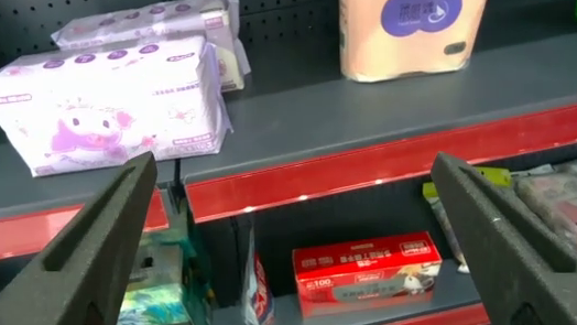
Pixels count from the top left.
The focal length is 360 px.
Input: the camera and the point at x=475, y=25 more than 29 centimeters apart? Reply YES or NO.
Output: YES
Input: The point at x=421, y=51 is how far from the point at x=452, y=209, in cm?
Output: roughly 37.0 centimeters
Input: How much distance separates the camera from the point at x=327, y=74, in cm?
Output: roughly 49.5 centimeters
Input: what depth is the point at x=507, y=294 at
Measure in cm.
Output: roughly 8.7 centimeters
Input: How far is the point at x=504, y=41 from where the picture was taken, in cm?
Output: roughly 51.2 centimeters
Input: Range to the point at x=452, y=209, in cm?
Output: roughly 11.5 centimeters
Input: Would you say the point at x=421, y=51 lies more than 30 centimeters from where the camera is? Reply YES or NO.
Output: YES
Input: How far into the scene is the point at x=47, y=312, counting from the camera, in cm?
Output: roughly 6.6 centimeters
